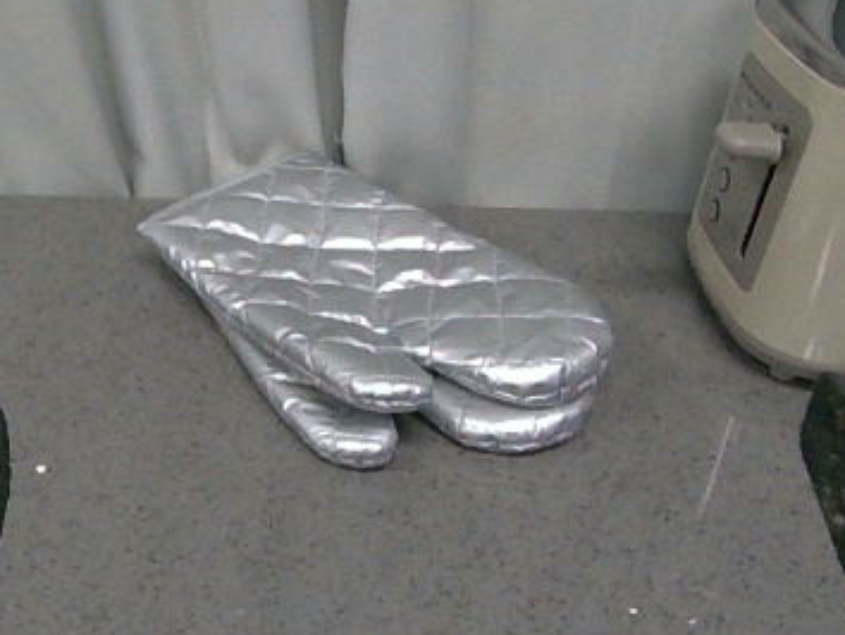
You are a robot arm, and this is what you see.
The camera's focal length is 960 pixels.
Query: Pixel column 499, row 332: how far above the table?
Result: Approximately 42 millimeters
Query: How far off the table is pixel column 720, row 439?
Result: Approximately 0 millimeters
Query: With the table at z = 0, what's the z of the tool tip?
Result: Approximately 282 millimeters
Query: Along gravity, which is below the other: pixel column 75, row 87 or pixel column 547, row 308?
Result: Pixel column 547, row 308
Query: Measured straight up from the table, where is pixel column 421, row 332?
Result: Approximately 35 millimeters
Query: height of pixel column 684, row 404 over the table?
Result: Approximately 0 millimeters
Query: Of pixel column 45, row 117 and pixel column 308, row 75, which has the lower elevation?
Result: Pixel column 45, row 117
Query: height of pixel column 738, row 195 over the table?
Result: Approximately 92 millimeters
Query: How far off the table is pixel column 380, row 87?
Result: Approximately 99 millimeters
